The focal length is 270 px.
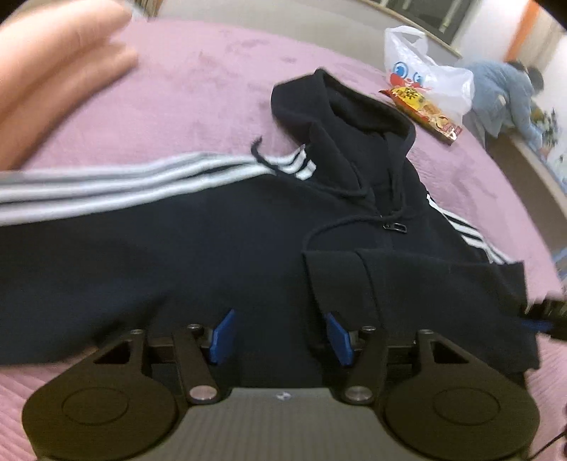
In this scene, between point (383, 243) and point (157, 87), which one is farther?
point (157, 87)

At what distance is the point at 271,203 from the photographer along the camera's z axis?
26.5 cm

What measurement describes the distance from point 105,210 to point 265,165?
183 millimetres

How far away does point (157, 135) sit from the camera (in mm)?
286

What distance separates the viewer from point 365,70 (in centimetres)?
84.2

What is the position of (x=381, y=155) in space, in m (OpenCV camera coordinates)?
(0.137, -0.134, 0.335)

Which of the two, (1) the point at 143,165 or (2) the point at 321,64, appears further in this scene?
(2) the point at 321,64

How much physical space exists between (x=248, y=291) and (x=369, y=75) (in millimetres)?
967

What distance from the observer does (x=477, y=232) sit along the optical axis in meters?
0.383

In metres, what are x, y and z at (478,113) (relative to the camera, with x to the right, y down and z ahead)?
(1.070, -0.757, 1.006)

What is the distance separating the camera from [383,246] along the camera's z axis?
27.6 centimetres

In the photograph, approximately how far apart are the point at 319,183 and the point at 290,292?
141 millimetres

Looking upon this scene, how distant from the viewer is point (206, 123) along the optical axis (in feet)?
1.066

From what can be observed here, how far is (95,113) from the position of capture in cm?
28.2

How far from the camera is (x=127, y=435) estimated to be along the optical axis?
0.128 ft

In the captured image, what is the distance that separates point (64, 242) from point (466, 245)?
1.564 ft

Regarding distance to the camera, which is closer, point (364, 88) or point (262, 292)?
point (262, 292)
